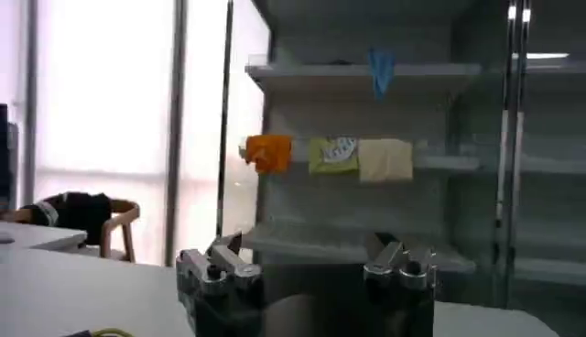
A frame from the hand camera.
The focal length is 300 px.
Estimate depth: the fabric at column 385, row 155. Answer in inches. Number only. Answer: 43.8
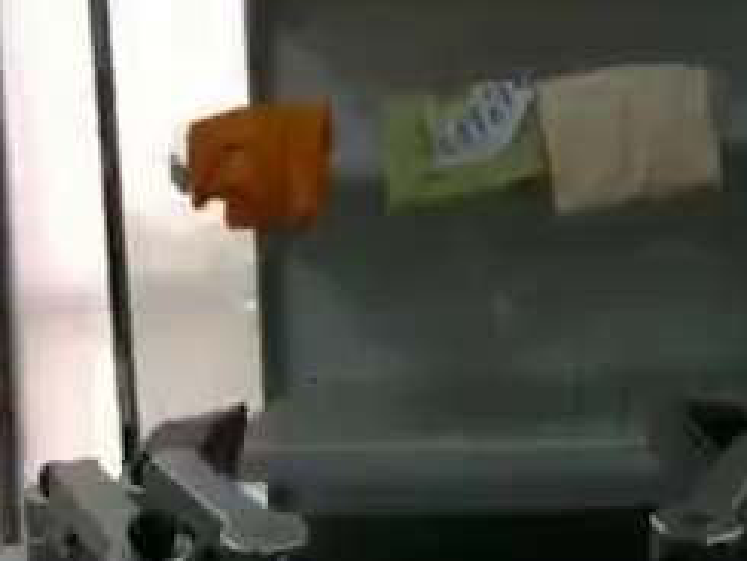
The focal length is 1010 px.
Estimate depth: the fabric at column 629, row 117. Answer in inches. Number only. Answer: 45.3
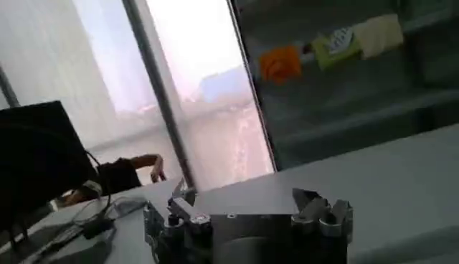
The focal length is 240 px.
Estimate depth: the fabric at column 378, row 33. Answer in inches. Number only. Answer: 41.4
